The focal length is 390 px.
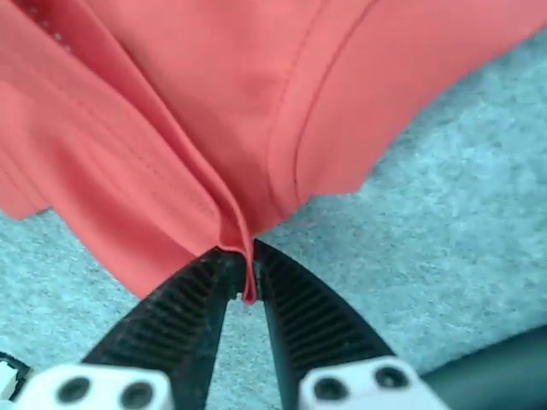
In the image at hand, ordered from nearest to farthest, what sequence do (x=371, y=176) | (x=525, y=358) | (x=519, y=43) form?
1. (x=519, y=43)
2. (x=371, y=176)
3. (x=525, y=358)

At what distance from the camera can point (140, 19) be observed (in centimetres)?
10.4

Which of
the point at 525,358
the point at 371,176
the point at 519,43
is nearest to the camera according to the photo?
the point at 519,43

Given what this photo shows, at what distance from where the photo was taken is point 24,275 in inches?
6.82

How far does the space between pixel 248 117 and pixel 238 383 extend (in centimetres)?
14.1

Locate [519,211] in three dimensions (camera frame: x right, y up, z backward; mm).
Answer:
(76, -3, -118)

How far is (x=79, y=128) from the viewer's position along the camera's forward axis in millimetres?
127

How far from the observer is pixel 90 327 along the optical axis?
187mm

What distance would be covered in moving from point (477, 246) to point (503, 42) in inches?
2.55

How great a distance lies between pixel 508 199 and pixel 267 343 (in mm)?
111

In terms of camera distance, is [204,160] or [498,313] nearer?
[204,160]

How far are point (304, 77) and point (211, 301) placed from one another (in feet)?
0.211

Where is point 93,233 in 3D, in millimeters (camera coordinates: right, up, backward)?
(-62, -12, -139)

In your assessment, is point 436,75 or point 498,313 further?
point 498,313

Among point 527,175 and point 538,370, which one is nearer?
point 527,175

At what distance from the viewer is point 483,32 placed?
90 millimetres

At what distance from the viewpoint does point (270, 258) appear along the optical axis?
12.1cm

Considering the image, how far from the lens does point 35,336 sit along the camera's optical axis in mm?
199

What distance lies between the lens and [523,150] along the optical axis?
108 mm

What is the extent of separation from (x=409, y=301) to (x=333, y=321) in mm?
65

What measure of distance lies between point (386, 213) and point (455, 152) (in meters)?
0.027

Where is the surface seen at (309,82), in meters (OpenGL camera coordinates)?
(0.011, 0.031, -0.104)

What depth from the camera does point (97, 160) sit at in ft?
0.432
